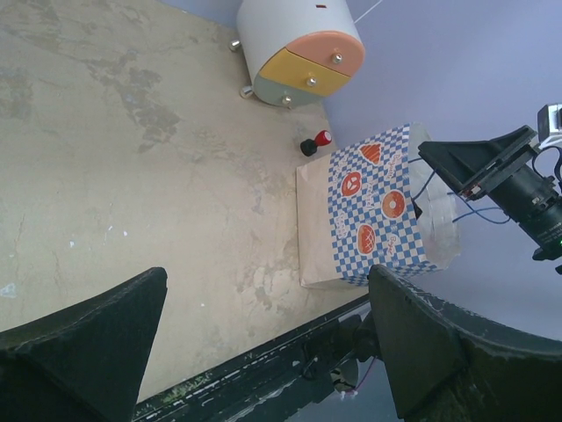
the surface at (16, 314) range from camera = 391mm
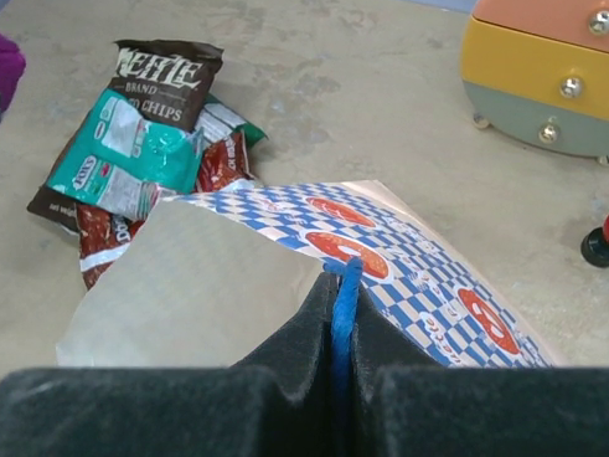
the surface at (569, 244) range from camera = 519mm
